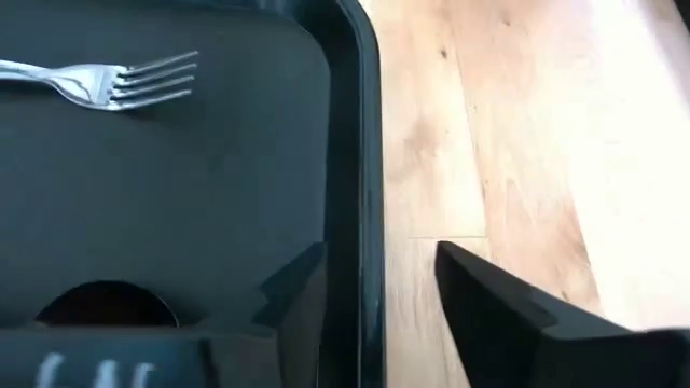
d(the surface at [257, 273], the surface at [311, 155]) = 6 cm
d(the surface at [473, 166], the surface at [231, 219]) = 12 cm
d(the surface at [243, 172], the surface at [61, 84]) = 9 cm
range to the surface at [61, 84] = 16 cm
